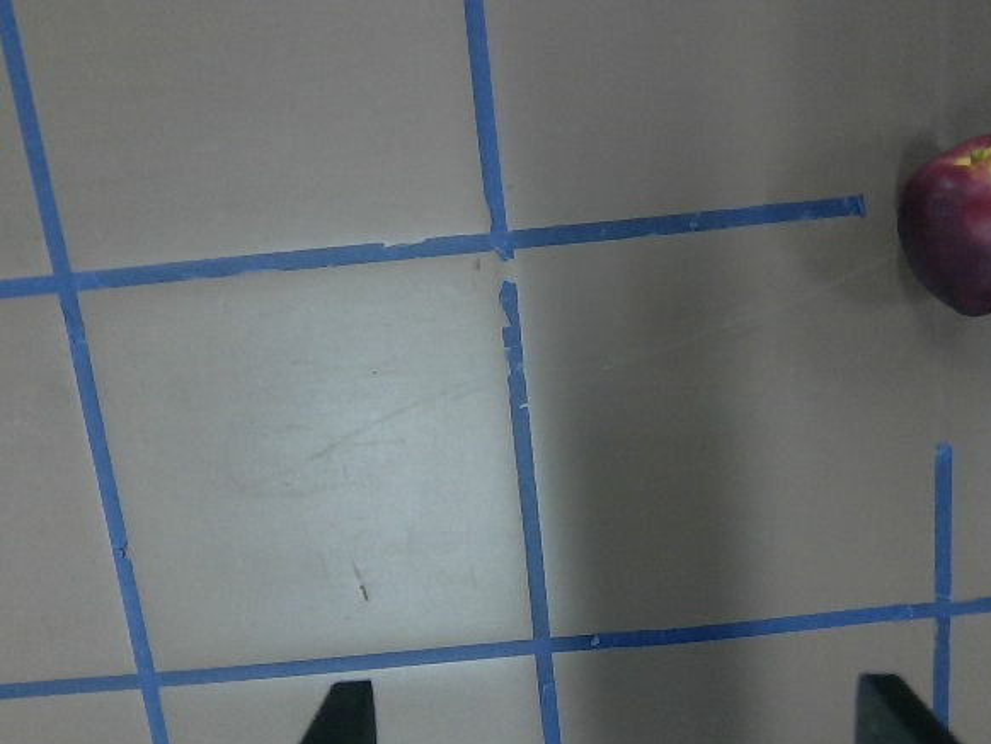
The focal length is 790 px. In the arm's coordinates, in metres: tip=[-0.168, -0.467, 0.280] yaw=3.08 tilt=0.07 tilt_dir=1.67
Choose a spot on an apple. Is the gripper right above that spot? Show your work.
Apple: at (985, 213)
Spot straight below the gripper: (569, 422)
Offset right in the picture ≈ 0.191 m
Offset up in the picture ≈ 0.107 m
Picture right, in the arm's axes = (cos(yaw), sin(yaw)) = (cos(3.08), sin(3.08)) = (-0.998, 0.062)
Picture up, in the arm's axes = (-sin(yaw), cos(yaw)) = (-0.062, -0.998)
Move = offset right · picture right + offset up · picture up = 0.191 · (-0.998, 0.062) + 0.107 · (-0.062, -0.998) = (-0.197, -0.095) m
New position = tip + move = (-0.168, -0.467) + (-0.197, -0.095) = (-0.365, -0.562) m
Length of the move = √((-0.197)² + (-0.095)²) = 0.219 m
Lined up (within 0.02 m)? 0.219 ≥ 0.02, so no
